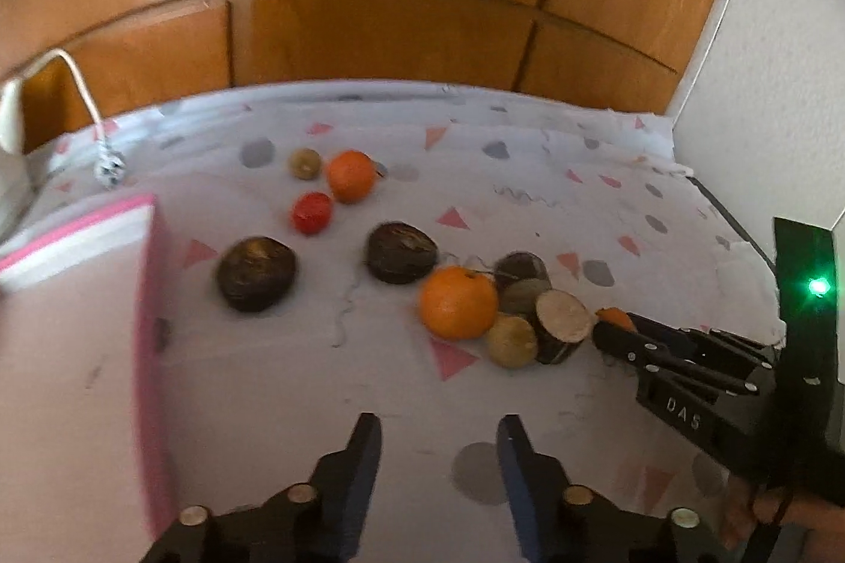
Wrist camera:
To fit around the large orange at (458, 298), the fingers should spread 0.041 m.
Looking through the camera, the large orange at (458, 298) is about 0.181 m away.
